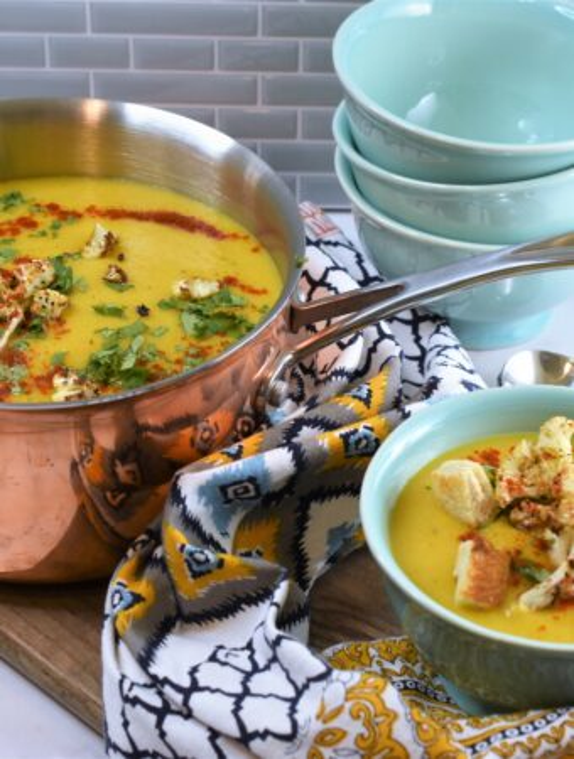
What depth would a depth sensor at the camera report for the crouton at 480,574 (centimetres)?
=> 81.1 cm.
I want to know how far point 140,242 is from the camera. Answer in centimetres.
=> 102.8 cm.
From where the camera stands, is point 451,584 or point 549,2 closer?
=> Point 451,584.
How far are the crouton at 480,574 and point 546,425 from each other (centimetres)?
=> 8.0 cm.
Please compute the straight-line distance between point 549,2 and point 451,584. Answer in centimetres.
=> 36.1 cm.
